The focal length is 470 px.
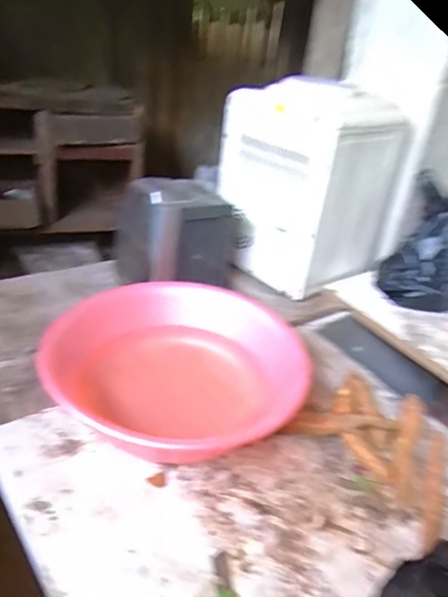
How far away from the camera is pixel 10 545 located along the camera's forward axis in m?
1.130

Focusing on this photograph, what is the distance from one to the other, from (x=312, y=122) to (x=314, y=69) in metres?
0.731

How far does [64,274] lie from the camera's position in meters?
1.114

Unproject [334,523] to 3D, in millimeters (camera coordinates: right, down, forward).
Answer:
(152, 310, 643)

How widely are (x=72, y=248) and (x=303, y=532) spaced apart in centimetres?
201.4

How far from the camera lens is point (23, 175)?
2006 mm

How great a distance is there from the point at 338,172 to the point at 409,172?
0.293m

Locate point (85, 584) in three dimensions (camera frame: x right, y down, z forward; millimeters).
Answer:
(-160, 331, 541)

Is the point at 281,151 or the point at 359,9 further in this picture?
the point at 359,9

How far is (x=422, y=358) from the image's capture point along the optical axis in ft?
3.155

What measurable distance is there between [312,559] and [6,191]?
1934 millimetres

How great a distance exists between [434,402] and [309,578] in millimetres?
1005

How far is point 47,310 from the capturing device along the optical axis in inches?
40.22

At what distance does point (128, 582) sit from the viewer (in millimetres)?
544

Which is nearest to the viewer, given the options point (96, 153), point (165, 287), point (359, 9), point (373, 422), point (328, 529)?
point (328, 529)

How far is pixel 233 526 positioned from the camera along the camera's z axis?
0.621 meters

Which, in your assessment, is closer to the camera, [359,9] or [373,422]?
[373,422]

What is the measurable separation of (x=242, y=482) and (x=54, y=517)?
0.261 meters

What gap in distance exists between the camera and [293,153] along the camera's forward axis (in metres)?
0.991

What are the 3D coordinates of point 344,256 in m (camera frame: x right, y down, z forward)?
(0.297, -0.104, 1.151)

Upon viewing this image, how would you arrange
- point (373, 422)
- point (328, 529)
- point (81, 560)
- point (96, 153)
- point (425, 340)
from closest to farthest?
point (81, 560) → point (328, 529) → point (373, 422) → point (425, 340) → point (96, 153)

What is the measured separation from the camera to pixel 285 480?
2.284ft
